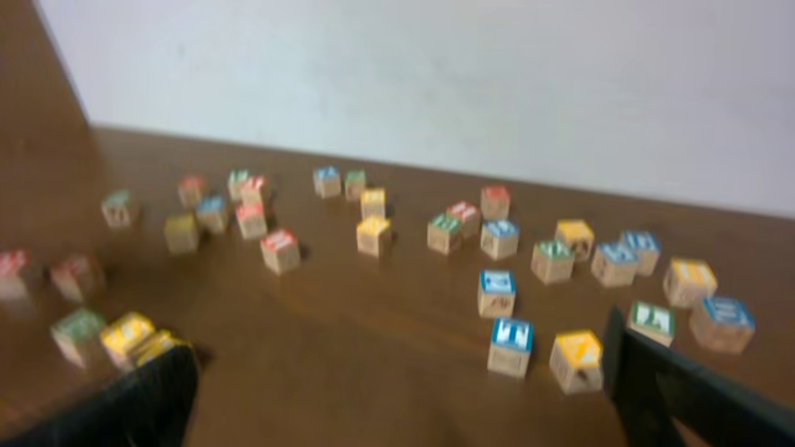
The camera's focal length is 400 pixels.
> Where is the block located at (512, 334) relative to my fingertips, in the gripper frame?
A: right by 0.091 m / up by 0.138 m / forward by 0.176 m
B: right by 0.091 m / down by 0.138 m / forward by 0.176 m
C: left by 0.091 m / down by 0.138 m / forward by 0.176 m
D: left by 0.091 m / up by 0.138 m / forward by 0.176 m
B
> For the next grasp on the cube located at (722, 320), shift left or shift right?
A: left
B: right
B
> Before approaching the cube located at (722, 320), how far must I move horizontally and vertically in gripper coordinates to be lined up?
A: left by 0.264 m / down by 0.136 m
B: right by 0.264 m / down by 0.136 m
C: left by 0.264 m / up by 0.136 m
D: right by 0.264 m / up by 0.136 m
B
